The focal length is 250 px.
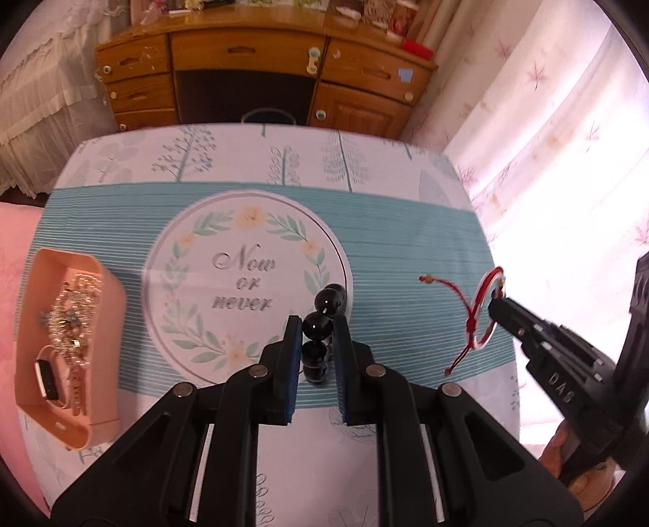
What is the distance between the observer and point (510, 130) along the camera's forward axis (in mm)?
382

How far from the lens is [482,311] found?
260 mm

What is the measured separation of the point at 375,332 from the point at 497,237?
1.383 ft

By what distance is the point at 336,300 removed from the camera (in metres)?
0.135

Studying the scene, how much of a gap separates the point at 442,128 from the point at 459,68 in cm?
21.5

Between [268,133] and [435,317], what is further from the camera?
[268,133]

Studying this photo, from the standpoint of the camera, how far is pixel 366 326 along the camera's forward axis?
225 millimetres

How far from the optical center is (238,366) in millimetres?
186

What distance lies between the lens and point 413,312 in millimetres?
241

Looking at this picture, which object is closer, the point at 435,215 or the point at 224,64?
the point at 435,215

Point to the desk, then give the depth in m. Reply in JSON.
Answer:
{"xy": [385, 227], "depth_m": 0.282}

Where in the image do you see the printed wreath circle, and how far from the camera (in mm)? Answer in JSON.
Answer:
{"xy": [248, 283], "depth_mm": 219}

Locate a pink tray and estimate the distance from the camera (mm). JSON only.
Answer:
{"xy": [108, 308], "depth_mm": 148}

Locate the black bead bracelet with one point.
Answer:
(319, 324)

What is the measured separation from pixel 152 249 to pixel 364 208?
238mm

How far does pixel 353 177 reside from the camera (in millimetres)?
307

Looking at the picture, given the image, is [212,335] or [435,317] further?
[435,317]

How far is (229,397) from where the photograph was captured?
0.200 feet

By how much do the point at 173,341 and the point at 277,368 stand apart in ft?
0.514

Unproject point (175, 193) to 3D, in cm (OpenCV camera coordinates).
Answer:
(-16.2, -7.0, 24.3)

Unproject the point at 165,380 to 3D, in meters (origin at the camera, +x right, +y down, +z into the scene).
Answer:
(-0.131, 0.107, 0.164)
